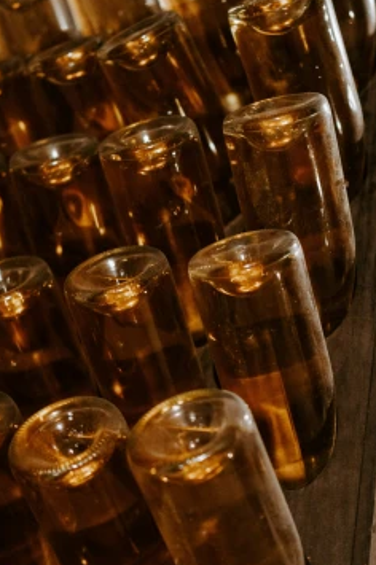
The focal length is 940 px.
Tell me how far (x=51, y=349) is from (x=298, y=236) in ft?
0.92

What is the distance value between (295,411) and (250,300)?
0.12 metres

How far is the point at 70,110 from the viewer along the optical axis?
1186 millimetres

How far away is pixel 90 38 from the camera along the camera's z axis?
1.17 metres

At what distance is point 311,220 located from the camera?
0.87 m

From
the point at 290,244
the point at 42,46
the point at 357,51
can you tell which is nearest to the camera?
the point at 290,244

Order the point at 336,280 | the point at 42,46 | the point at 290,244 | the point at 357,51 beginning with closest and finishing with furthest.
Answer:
the point at 290,244 → the point at 336,280 → the point at 357,51 → the point at 42,46

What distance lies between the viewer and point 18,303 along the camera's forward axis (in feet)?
3.01

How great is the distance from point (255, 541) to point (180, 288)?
0.36m

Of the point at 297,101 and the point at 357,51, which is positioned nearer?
the point at 297,101

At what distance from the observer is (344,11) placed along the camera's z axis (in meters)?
1.07

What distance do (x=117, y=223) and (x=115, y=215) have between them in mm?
12

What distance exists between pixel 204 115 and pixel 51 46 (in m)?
0.31

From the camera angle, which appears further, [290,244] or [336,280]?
[336,280]

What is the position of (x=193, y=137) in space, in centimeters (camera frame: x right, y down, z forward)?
(1, -14, 92)

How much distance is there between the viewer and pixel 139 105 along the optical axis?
1069 millimetres

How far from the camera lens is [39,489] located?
0.72 meters

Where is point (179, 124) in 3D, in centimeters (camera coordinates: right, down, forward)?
(-1, -16, 93)

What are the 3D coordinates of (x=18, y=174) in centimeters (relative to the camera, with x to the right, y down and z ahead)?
(-19, -12, 103)

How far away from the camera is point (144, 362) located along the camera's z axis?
0.84 metres

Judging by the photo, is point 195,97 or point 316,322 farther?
point 195,97

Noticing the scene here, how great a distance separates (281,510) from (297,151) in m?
0.32

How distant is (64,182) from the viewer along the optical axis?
101cm
